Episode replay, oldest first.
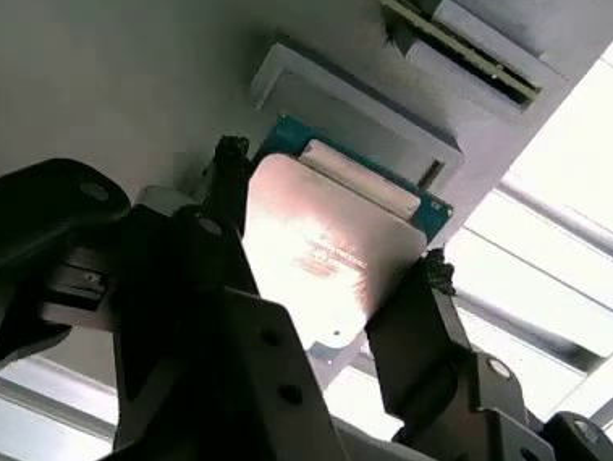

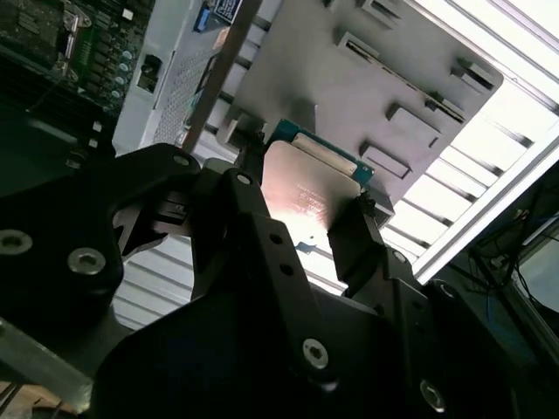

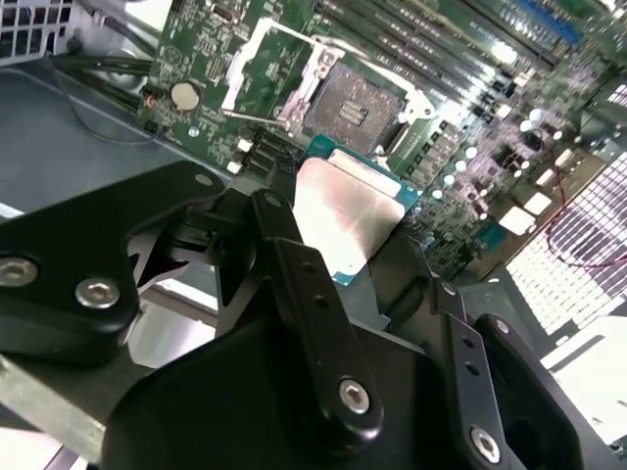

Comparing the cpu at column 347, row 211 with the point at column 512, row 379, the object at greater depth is the cpu at column 347, row 211.
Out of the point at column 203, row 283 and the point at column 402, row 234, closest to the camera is the point at column 402, row 234.
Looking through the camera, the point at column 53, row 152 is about 23 centimetres away.
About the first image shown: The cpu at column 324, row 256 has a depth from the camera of 15 centimetres.
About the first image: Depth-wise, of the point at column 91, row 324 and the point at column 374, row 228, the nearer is the point at column 91, row 324.
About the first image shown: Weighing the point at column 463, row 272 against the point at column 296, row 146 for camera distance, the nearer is the point at column 296, row 146.
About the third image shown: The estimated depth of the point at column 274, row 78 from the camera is 28 centimetres.
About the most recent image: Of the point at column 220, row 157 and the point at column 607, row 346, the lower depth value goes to the point at column 607, row 346.
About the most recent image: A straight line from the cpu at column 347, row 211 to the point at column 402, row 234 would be 2 centimetres long.
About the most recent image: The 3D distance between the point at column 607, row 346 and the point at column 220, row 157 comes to 29 centimetres.
